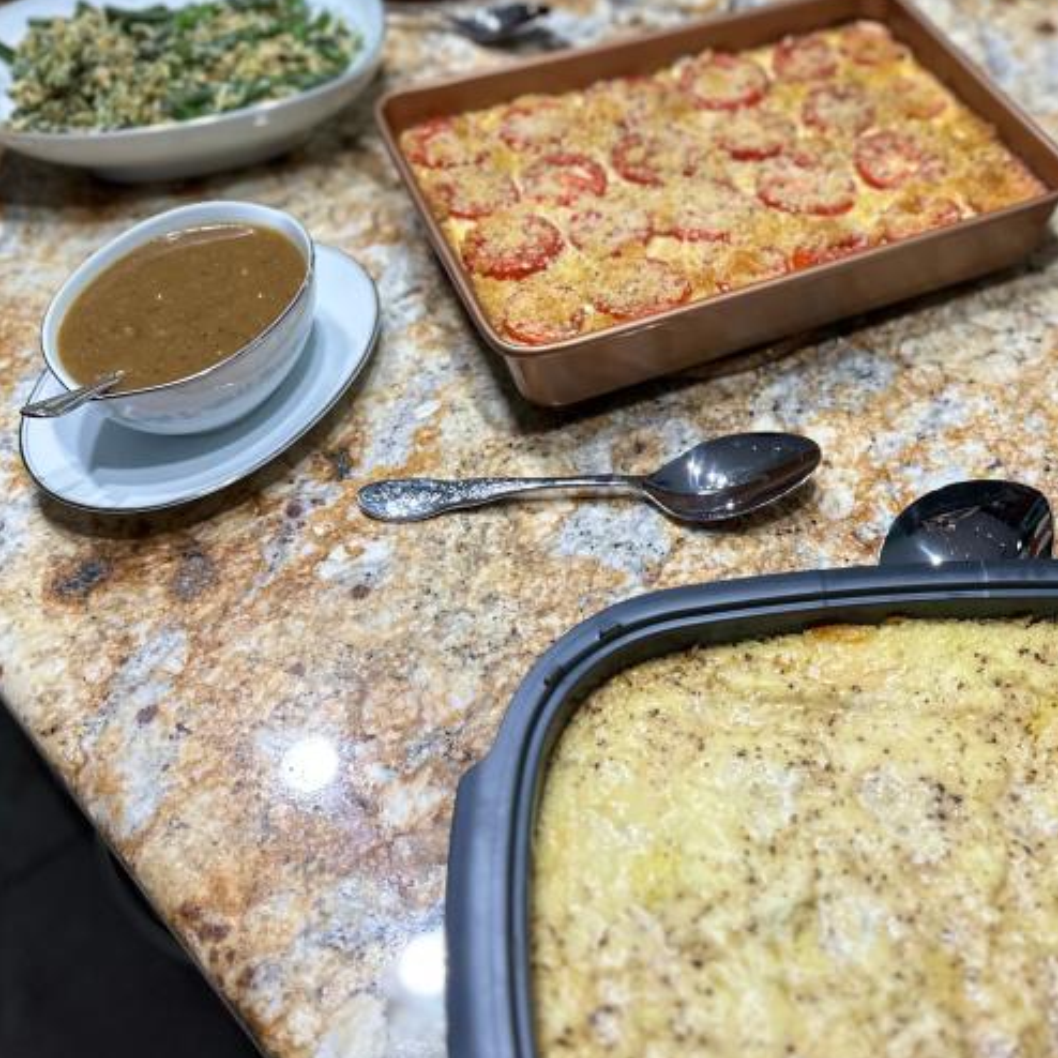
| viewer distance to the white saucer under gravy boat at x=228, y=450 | 79.8 centimeters |
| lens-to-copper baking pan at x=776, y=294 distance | 81.4 centimeters |
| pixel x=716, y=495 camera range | 77.2 centimeters |
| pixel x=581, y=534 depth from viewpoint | 78.1 centimeters |
